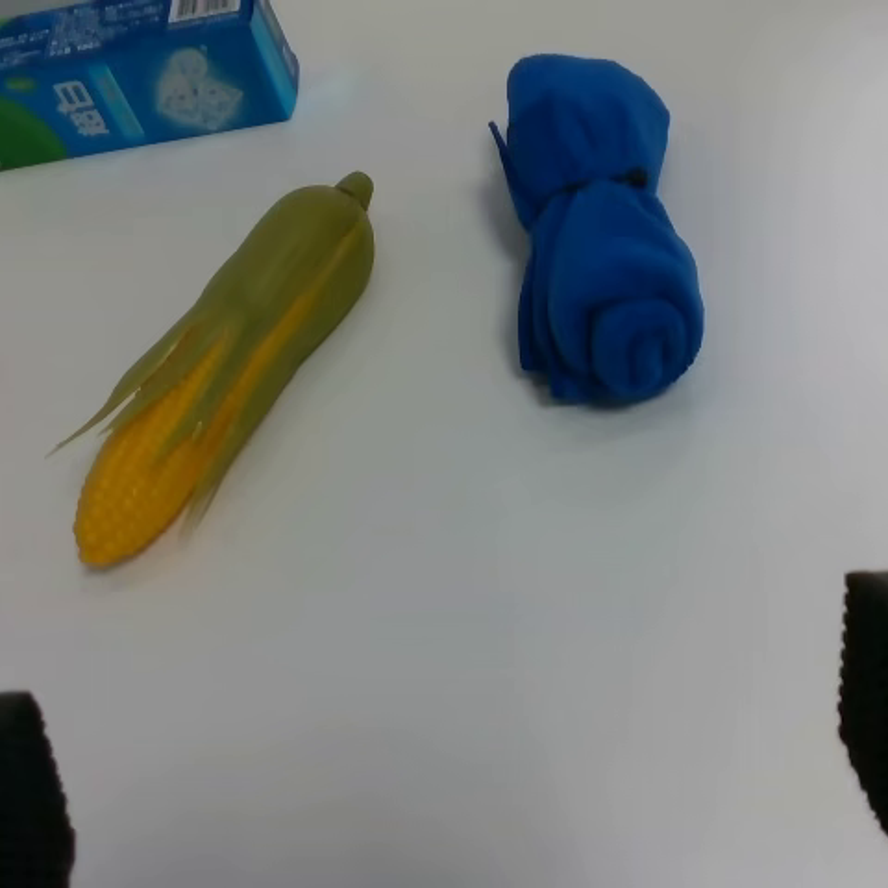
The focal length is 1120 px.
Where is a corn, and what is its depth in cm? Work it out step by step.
Position in the image: (232, 370)
Endpoints: (75, 539), (367, 215)
Apparent span = √((367 − 75)² + (539 − 215)²) = 436 px
Physical span ≈ 17.0 cm
Distance = focal length × physical span / apparent span = 1120 × 17.0 / 436 = 43.7 cm
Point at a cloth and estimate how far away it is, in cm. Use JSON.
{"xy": [604, 230], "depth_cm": 40.0}
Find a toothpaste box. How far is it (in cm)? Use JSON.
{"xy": [91, 84], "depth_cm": 50.4}
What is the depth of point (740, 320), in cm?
44.3
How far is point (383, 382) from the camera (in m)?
0.45
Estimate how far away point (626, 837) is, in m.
0.33
